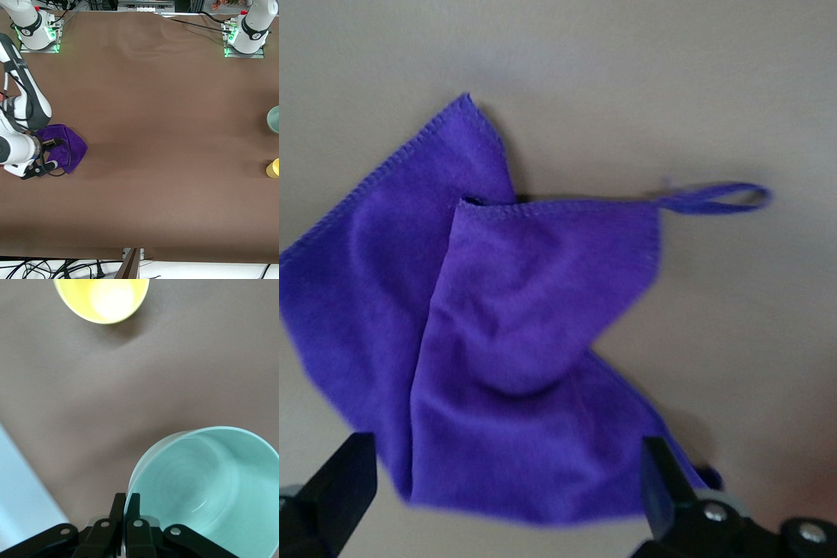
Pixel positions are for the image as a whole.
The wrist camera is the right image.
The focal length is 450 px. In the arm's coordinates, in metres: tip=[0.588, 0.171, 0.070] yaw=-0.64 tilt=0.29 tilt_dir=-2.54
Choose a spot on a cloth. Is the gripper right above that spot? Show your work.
Cloth: at (503, 349)
Going straight down, the gripper lands at: (530, 354)
Error right in the image ~ -0.013 m
Error up in the image ~ 0.003 m
Image right, in the arm's axes = (cos(yaw), sin(yaw)) = (cos(-0.64), sin(-0.64)) = (0.802, -0.597)
Image up, in the arm's axes = (-sin(yaw), cos(yaw)) = (0.597, 0.802)
Move = error right * image right + error up * image up = -0.013 * (0.802, -0.597) + 0.003 * (0.597, 0.802) = (-0.009, 0.010) m
Goal = tip + move = (0.588, 0.171) + (-0.009, 0.010) = (0.579, 0.181) m
Distance to move = sqrt((-0.009)**2 + 0.010**2) = 0.013 m
Lined up (within 0.02 m)? 0.013 < 0.02, so yes
